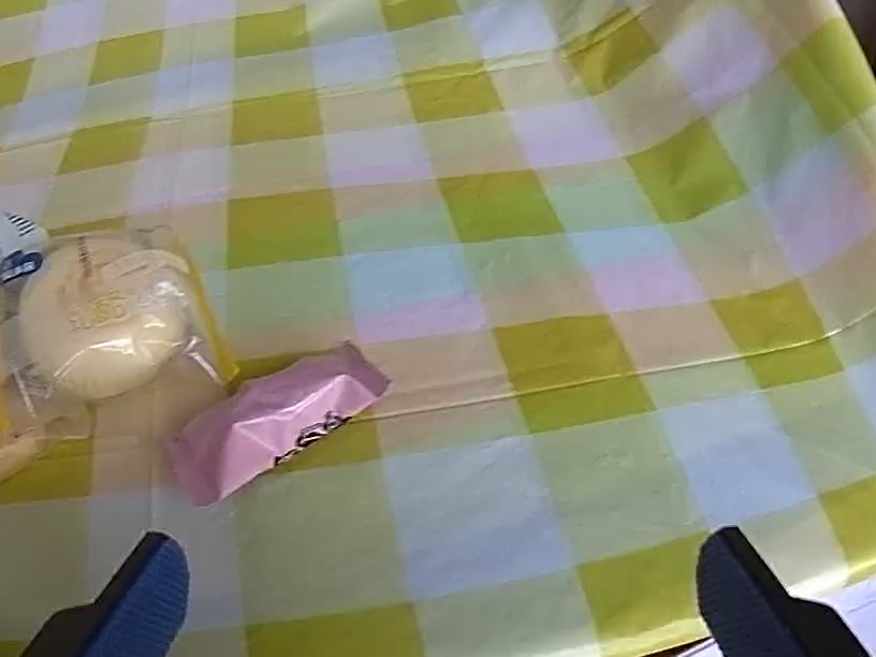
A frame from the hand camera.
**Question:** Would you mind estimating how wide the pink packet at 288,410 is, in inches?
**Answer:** roughly 1.2 inches

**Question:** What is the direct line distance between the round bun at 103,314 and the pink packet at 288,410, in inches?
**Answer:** roughly 3.0 inches

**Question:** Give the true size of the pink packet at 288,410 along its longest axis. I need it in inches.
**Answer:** roughly 3.2 inches

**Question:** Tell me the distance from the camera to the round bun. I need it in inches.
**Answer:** roughly 8.5 inches

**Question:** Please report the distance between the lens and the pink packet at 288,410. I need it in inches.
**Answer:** roughly 9.0 inches

